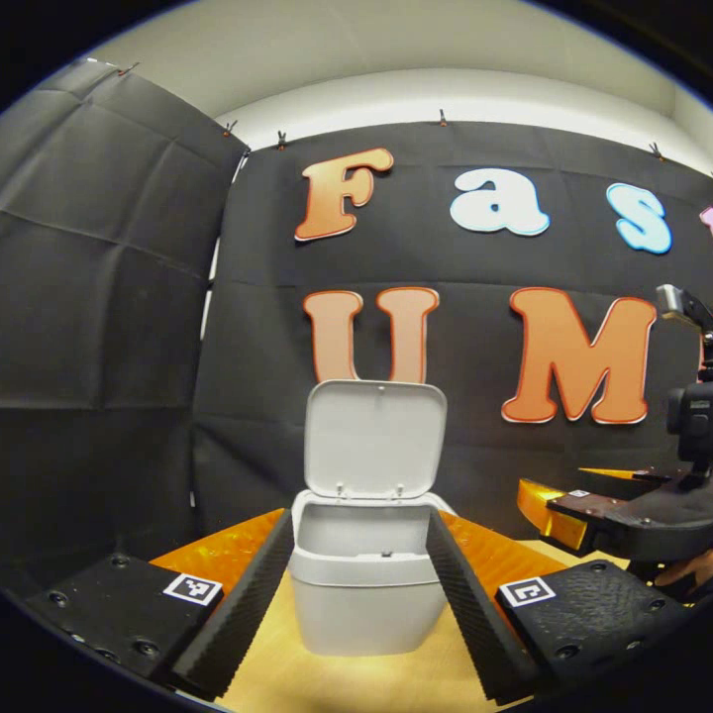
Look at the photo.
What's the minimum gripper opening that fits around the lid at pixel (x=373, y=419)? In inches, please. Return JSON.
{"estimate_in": 9}
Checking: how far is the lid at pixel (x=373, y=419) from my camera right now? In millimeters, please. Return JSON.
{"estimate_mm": 485}
